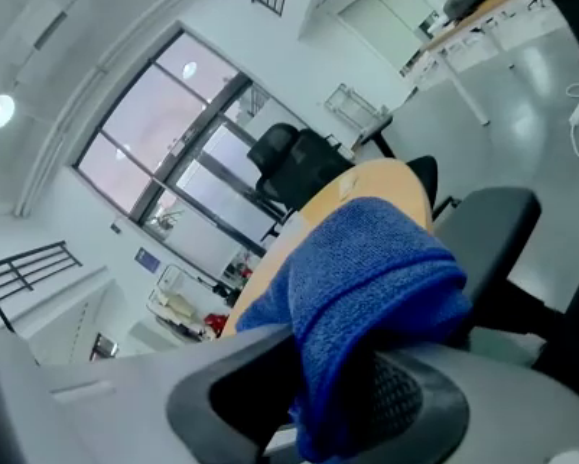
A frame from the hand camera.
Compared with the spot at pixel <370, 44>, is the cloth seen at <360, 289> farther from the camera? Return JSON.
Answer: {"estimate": false}
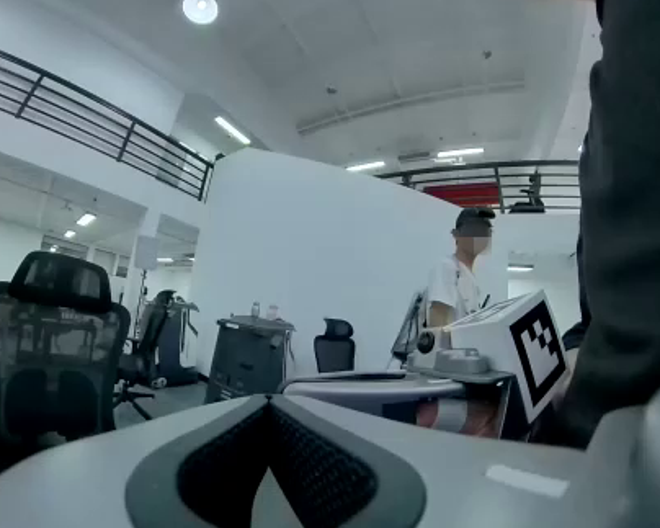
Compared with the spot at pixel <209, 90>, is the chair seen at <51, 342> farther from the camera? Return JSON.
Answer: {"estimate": false}
